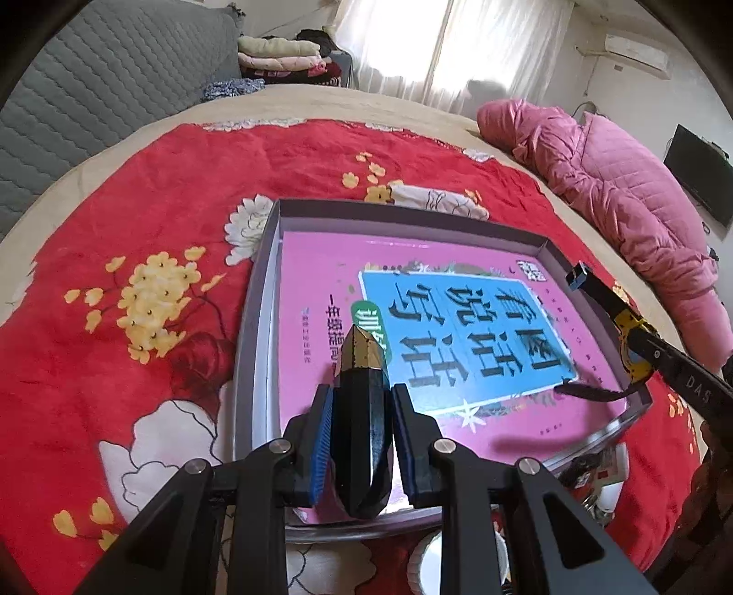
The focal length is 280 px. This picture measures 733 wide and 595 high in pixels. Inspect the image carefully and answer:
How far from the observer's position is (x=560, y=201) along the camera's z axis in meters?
0.587

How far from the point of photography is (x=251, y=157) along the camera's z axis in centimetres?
31.5

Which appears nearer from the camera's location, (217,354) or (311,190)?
(217,354)

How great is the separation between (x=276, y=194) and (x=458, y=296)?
19.8 cm

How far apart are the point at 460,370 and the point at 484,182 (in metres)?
0.416

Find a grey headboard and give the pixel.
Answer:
[91, 101]

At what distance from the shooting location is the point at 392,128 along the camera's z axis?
52.2 centimetres

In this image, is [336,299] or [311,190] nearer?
[336,299]

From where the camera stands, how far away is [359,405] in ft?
0.360

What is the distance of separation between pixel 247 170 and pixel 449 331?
0.291 meters

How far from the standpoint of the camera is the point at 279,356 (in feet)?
0.486

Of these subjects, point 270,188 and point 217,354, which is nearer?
point 217,354

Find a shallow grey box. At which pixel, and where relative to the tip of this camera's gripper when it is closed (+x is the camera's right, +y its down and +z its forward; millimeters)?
[256,293], offset (-58, -50, 15)

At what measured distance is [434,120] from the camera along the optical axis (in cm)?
88.2

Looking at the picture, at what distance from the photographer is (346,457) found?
9.7cm

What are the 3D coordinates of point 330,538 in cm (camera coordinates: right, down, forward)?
(-1.1, 7.5, 7.5)

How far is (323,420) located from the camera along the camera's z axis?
0.308ft

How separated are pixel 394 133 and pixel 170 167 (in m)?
0.432

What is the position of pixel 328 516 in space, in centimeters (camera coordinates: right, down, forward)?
(-1.4, 7.8, 9.2)
